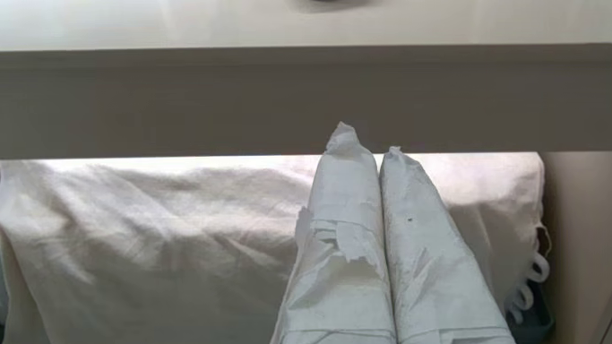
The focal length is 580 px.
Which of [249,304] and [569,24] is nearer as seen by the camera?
[569,24]

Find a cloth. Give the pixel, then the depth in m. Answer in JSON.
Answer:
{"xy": [145, 261], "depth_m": 0.752}

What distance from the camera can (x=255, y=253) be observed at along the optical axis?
2.427 ft

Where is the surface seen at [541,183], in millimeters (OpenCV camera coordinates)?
(308, 14, 748)

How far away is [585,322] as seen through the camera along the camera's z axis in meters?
0.682

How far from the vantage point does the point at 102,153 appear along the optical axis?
0.505 metres

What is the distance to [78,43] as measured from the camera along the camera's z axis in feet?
1.485

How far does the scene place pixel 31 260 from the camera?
29.50 inches

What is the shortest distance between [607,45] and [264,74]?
0.258 metres

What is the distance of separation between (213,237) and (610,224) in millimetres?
468

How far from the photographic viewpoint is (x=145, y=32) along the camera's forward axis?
464mm

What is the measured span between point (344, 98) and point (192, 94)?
0.120 meters

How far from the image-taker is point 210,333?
30.38 inches

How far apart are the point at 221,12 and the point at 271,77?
0.271ft

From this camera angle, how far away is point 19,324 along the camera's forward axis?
77.1cm

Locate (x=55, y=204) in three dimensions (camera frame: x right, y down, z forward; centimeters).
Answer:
(-32.9, 4.3, 77.4)
